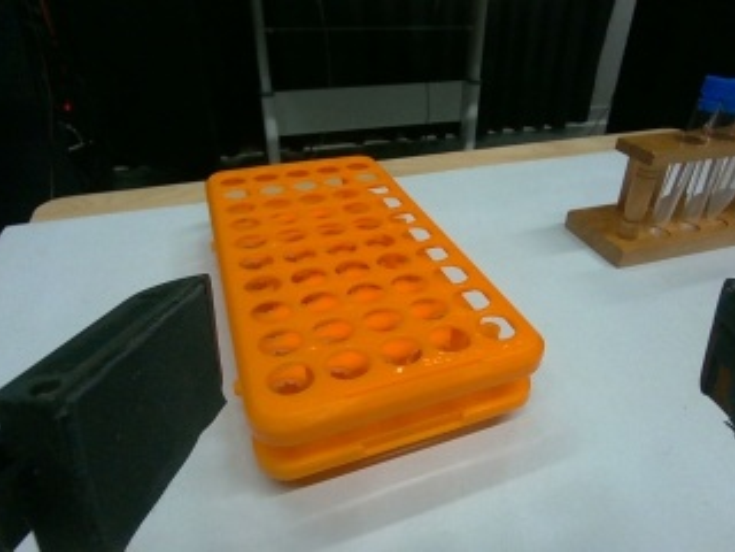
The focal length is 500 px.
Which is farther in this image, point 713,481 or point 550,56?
point 550,56

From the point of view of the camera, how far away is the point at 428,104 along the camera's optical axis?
1.883 meters

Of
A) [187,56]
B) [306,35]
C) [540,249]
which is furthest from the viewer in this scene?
[306,35]

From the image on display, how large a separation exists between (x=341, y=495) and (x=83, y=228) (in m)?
0.310

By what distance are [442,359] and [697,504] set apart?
0.402 feet

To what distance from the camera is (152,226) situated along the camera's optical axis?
406mm

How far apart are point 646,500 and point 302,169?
29.7 centimetres

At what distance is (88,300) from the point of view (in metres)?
0.324

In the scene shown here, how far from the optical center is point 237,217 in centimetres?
31.0

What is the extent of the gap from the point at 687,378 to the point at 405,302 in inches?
6.34

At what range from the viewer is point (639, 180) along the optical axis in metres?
0.326

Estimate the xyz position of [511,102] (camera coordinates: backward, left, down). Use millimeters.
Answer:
(-2411, -713, -858)

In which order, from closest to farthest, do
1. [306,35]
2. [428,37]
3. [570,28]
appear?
1. [306,35]
2. [428,37]
3. [570,28]

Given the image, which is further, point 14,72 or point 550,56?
point 550,56

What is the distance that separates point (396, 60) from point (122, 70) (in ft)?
3.256

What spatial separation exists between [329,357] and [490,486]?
87 mm

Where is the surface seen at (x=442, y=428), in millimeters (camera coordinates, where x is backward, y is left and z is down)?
(-213, -33, 66)

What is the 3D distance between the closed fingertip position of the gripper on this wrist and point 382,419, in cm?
10.2

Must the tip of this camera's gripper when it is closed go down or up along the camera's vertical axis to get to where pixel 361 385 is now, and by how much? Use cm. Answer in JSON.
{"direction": "down", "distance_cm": 3.4}

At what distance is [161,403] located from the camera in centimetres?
7.5

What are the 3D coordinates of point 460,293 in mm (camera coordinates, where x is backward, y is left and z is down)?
(-241, -46, 8)

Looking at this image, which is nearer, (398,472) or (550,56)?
(398,472)

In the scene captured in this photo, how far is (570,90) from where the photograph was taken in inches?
98.22

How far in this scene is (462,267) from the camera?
0.849 feet

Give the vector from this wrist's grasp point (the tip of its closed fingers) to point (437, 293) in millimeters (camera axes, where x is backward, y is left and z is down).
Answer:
(-127, -14, 1)

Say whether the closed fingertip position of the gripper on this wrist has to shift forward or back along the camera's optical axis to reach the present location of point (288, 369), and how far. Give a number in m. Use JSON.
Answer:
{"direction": "forward", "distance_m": 0.089}

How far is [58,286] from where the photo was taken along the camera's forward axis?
33.7 cm
